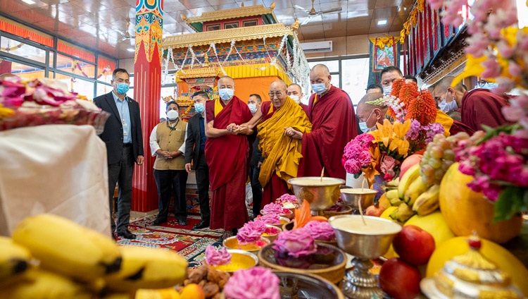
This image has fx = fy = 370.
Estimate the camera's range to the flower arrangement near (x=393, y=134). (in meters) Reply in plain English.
From the lens, the flower arrangement near (x=393, y=134) is about 1.42 metres away.

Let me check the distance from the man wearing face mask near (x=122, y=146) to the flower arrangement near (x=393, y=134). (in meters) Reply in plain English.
The vector from the man wearing face mask near (x=122, y=146) to the flower arrangement near (x=393, y=134) has a length of 2.31 metres.

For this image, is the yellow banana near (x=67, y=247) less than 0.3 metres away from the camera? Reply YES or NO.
NO

